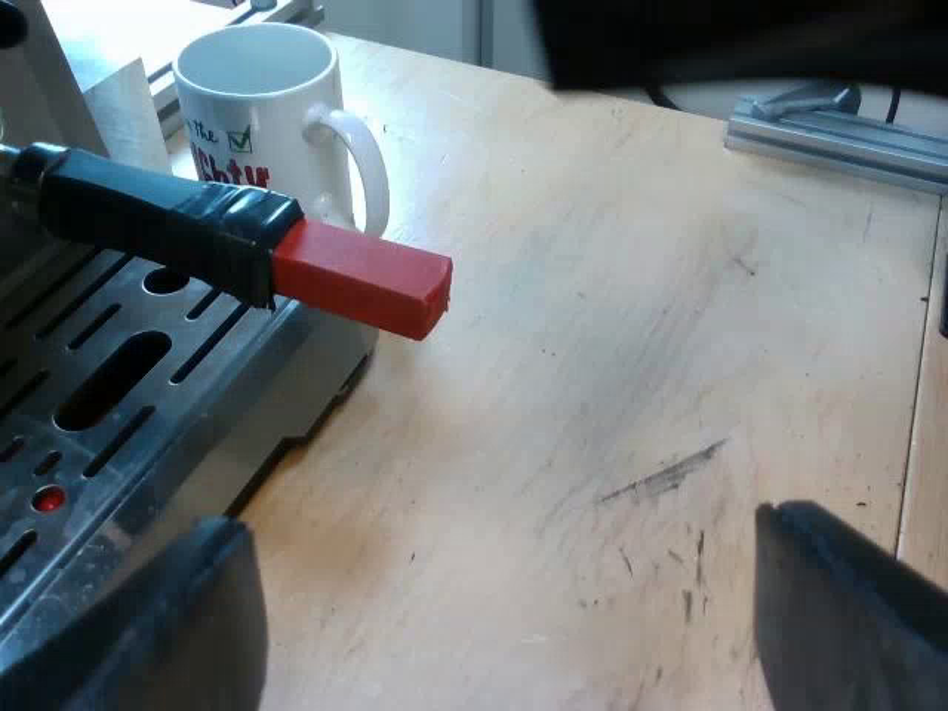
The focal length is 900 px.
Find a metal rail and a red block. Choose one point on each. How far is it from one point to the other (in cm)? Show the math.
Metal rail: pixel (837, 134), depth ≈ 56.2 cm
Red block: pixel (363, 282), depth ≈ 23.8 cm
Gap across the image ≈ 28.0 cm
Depth gap = 56.2 − 23.8 = 32.4 cm
Straight-line distance = √(gap across the image² + depth gap²) = √(28.0² + 32.4²) = 42.8 cm
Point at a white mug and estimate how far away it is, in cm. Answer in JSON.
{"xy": [267, 126], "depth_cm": 43.4}
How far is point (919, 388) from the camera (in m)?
0.431
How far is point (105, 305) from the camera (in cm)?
37.1
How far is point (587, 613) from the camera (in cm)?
34.1
